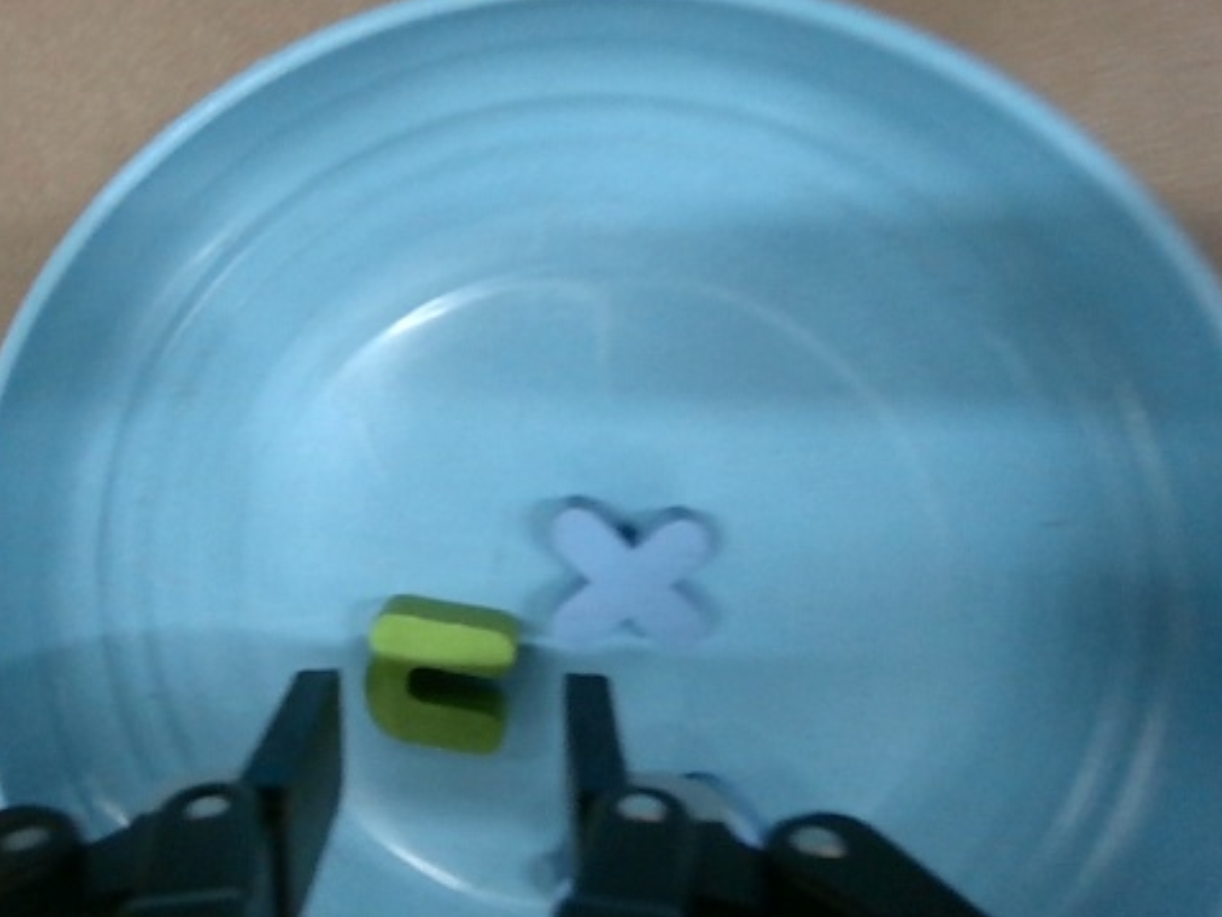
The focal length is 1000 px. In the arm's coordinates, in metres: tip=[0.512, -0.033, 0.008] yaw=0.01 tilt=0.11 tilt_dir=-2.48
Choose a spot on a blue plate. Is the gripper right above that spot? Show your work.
Blue plate: at (646, 244)
Spot straight below the gripper: (447, 765)
Gap right in the picture ≈ 0.032 m
Gap up in the picture ≈ 0.085 m
Picture right, in the arm's axes = (cos(yaw), sin(yaw)) = (cos(0.01), sin(0.01)) = (1.000, 0.010)
Picture up, in the arm's axes = (-sin(yaw), cos(yaw)) = (-0.010, 1.000)
Move = gap right × picture right + gap up × picture up = 0.032 × (1.000, 0.010) + 0.085 × (-0.010, 1.000) = (0.031, 0.085) m
Target = tip + move = (0.512, -0.033) + (0.031, 0.085) = (0.543, 0.052) m
Length of the move = √(0.031² + 0.085²) = 0.090 m
Lined up (within 0.02 m)? 0.090 ≥ 0.02, so no
